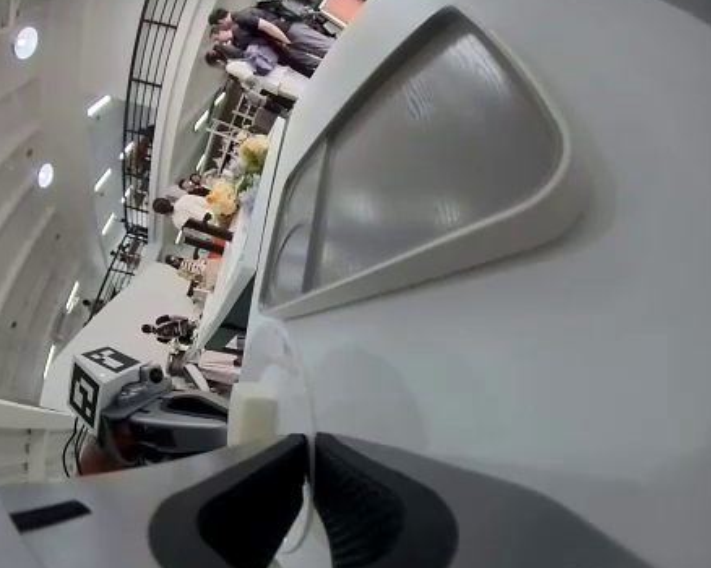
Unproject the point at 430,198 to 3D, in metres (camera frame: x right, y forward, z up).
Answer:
(0.043, 0.138, 0.048)

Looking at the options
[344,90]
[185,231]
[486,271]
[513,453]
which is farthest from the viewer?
[185,231]

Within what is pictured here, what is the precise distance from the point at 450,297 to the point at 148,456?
0.307 m

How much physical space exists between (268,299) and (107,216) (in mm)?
6533

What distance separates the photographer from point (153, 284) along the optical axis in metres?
3.757

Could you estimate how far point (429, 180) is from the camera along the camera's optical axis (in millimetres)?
142

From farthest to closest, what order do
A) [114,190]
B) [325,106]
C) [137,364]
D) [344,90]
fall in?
[114,190] > [325,106] > [344,90] > [137,364]

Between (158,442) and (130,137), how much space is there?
611.4 cm

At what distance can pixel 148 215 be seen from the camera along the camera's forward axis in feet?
13.885

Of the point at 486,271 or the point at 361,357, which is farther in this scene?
the point at 361,357

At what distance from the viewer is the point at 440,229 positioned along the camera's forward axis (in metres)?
0.128

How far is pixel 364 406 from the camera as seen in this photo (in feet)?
0.482

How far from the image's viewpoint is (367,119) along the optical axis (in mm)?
227

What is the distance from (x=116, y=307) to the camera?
3.097 metres

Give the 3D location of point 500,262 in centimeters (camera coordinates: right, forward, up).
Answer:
(6.7, 10.9, 1.1)

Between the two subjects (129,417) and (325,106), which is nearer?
(129,417)

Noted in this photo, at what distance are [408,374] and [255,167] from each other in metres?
0.888

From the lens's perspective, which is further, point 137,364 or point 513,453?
point 137,364

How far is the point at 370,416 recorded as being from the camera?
0.140m

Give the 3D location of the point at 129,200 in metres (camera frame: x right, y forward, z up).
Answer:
(-4.865, 3.947, 2.053)

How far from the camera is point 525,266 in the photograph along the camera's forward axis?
0.328 ft

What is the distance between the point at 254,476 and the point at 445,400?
90 millimetres

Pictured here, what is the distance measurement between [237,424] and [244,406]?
13 millimetres
